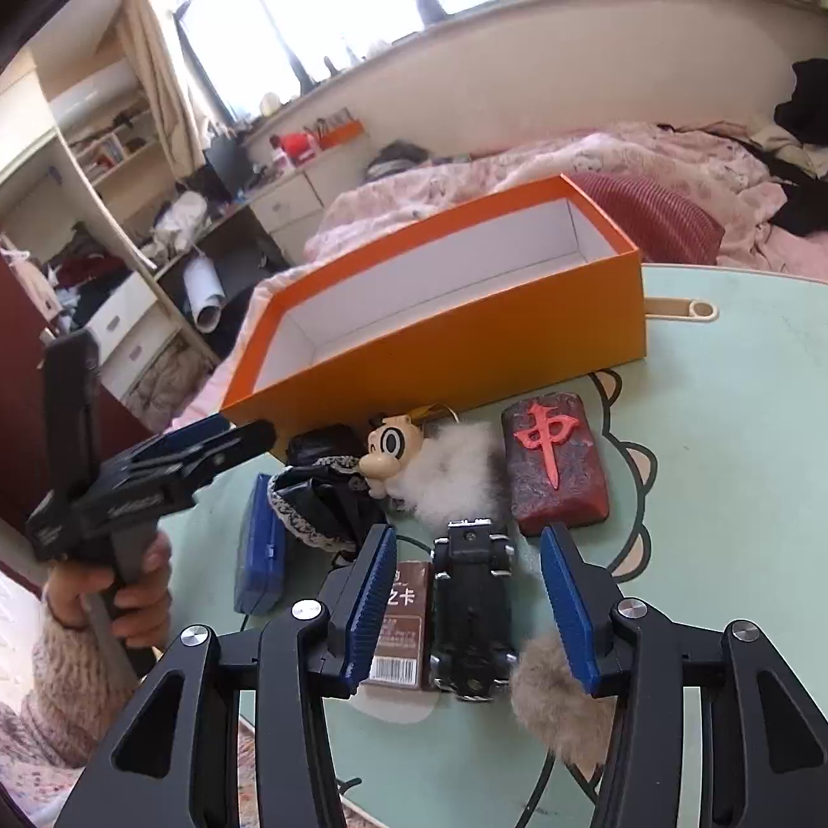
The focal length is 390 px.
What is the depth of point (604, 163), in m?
0.418
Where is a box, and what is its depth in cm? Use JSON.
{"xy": [512, 292], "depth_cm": 16.0}
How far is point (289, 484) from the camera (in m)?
0.154
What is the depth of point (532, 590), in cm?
15.3
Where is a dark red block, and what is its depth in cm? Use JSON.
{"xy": [555, 470], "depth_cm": 14.9}
